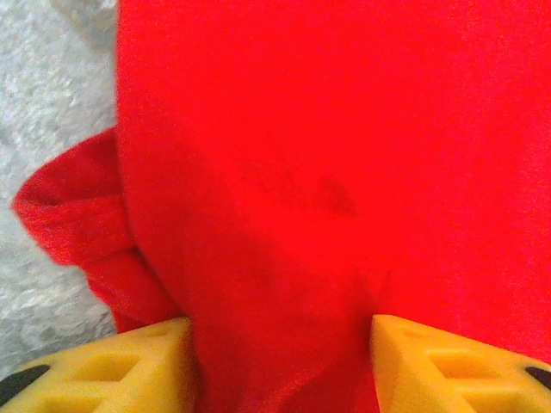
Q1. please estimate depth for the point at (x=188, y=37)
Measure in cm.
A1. 8.5 centimetres.

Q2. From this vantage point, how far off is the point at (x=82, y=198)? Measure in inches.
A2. 3.1 inches.

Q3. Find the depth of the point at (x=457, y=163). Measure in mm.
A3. 114 millimetres.

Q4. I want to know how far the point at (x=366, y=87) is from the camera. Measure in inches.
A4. 4.1 inches.

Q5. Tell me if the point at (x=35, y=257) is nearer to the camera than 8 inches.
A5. Yes.

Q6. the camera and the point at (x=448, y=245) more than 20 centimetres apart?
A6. No.

